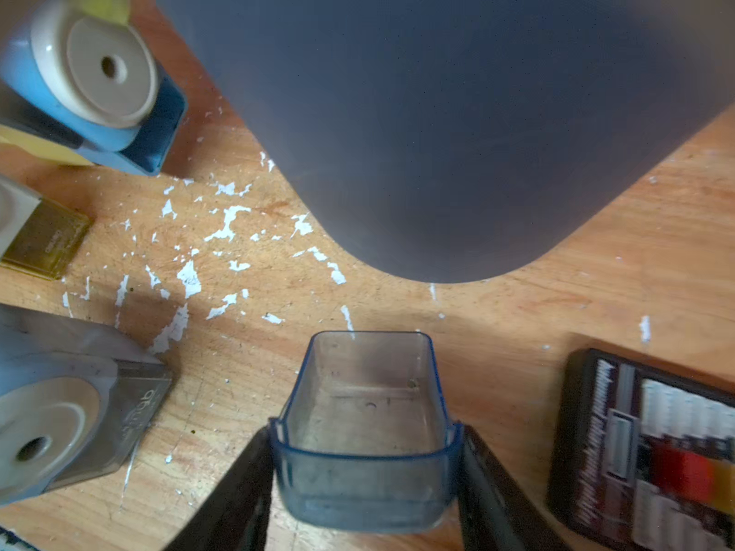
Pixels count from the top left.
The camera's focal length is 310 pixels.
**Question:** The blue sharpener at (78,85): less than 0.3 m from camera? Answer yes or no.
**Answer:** Yes.

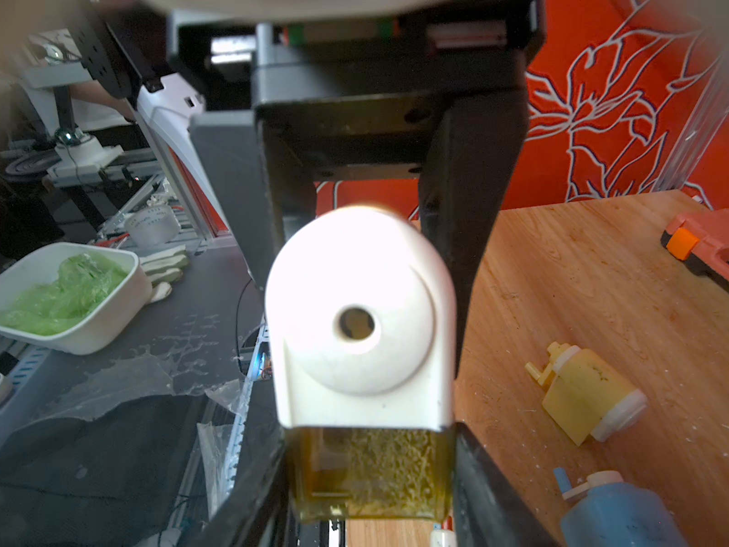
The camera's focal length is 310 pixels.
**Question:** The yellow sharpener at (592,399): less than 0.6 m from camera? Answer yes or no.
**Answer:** Yes.

